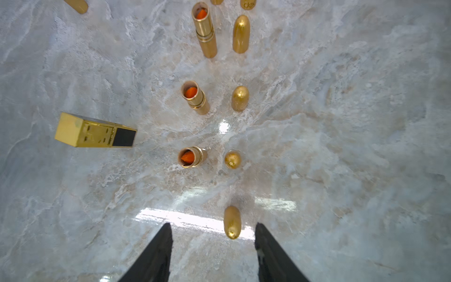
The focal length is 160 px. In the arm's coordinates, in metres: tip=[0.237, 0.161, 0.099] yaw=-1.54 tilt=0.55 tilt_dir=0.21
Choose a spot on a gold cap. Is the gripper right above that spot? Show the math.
Gold cap: at (232, 221)
Where the gripper would land: (225, 193)
Offset right in the picture ≈ 0.008 m
Offset up in the picture ≈ -0.018 m
Picture right, in the arm's axes = (cos(yaw), sin(yaw)) = (cos(-1.54), sin(-1.54)) = (0.031, -1.000)
Picture up, in the arm's axes = (-sin(yaw), cos(yaw)) = (1.000, 0.031)
Move = offset right × picture right + offset up × picture up = 0.008 × (0.031, -1.000) + (-0.018) × (1.000, 0.031) = (-0.018, -0.009) m
New position = tip + move = (0.237, 0.161) + (-0.018, -0.009) = (0.219, 0.152) m
Distance to move = √((-0.018)² + (-0.009)²) = 0.02012 m
Lined up (within 0.02 m)? 0.02012 ≥ 0.02, so no
